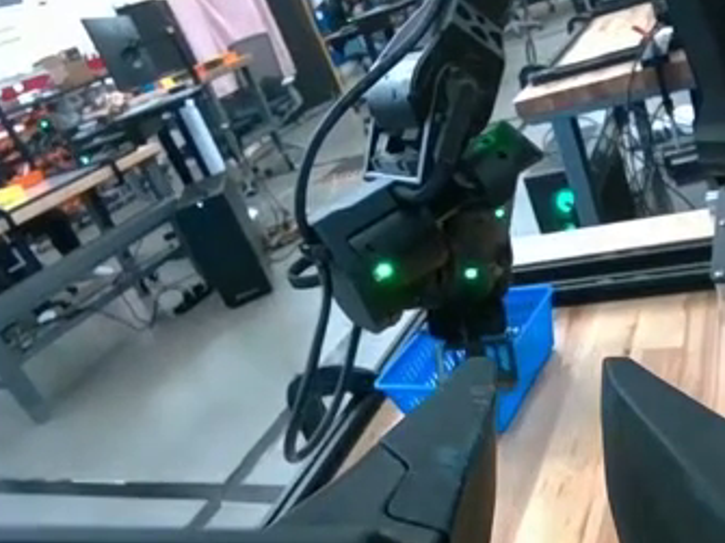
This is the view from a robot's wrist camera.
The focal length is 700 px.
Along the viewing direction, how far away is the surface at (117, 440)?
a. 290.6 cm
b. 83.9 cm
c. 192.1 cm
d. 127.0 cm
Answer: a
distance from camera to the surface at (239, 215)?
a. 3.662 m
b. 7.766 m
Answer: a
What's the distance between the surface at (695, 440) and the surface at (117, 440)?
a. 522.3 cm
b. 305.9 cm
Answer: b
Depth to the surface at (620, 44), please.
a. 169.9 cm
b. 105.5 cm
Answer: a
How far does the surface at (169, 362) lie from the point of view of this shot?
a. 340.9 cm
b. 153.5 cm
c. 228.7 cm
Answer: a
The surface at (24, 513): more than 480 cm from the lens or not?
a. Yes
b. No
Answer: b
